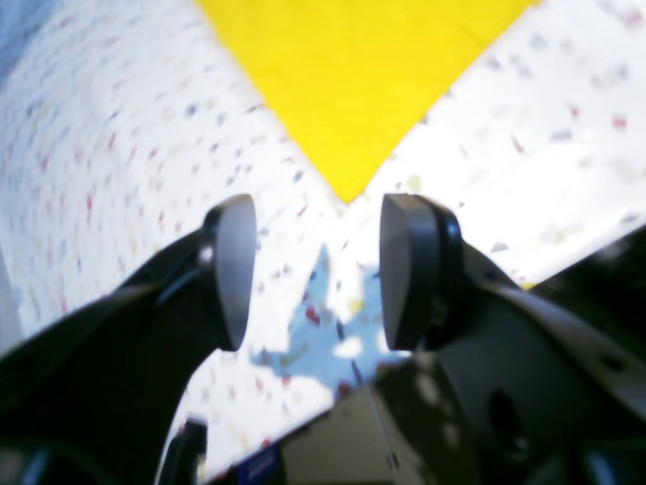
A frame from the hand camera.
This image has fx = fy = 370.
For this image, determine the depth of the tablecloth seen at (125, 148). I need it in centimetres. Just the number. 37.4
For this image, determine the depth of the shirt seen at (354, 81). I need it in centimetres. Just the number. 26.8
For this image, determine the depth of point (400, 336). I need it in centimetres. Just the number. 9.4
